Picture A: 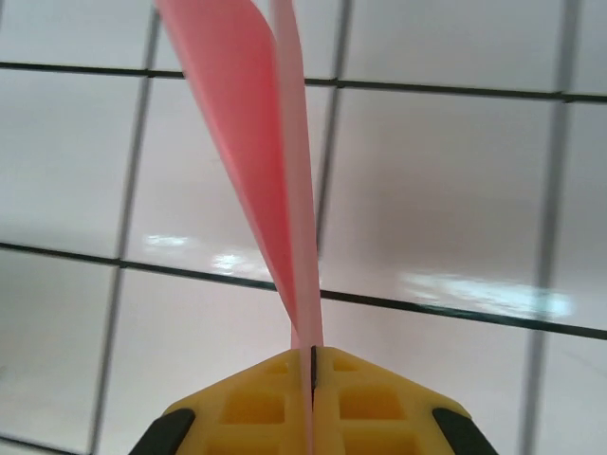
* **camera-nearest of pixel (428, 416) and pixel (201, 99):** pixel (428, 416)
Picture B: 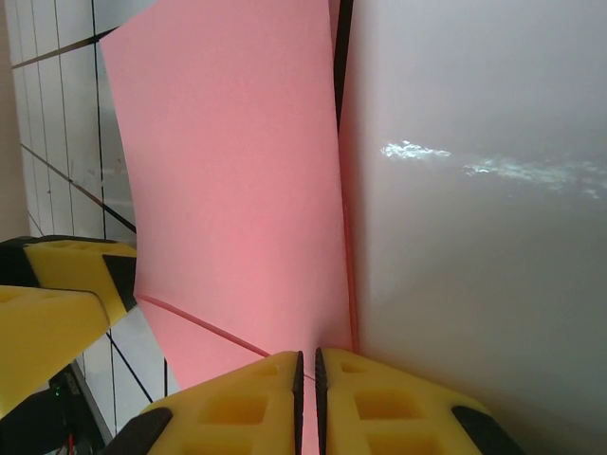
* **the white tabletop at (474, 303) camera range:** 68 mm
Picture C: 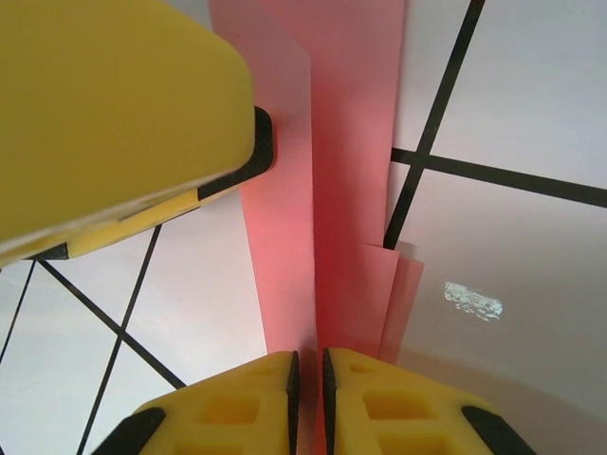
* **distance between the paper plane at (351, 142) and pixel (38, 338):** 200 mm
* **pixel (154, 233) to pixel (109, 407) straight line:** 76 mm
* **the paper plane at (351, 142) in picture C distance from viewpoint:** 111 mm
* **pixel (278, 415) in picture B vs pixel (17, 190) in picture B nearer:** pixel (278, 415) in picture B
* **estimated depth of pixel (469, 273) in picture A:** 165 mm
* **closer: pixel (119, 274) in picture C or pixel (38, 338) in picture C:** pixel (119, 274) in picture C
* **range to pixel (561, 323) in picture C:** 81 mm
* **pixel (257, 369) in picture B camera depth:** 79 mm
